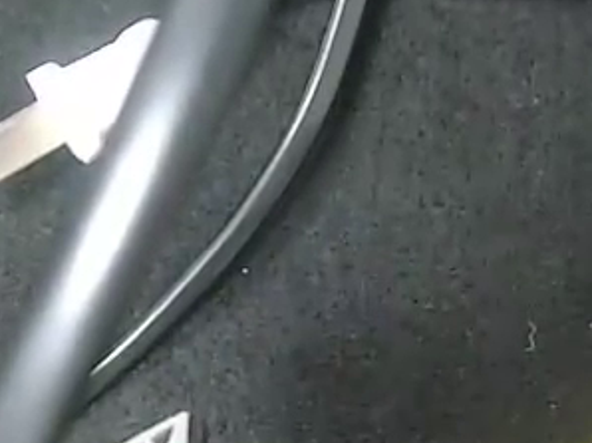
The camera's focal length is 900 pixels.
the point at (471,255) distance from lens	14.6 cm
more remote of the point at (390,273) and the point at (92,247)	The point at (390,273)
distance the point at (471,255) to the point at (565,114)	2.6 cm
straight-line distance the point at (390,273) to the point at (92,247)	5.1 cm
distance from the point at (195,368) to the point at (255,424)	1.3 cm
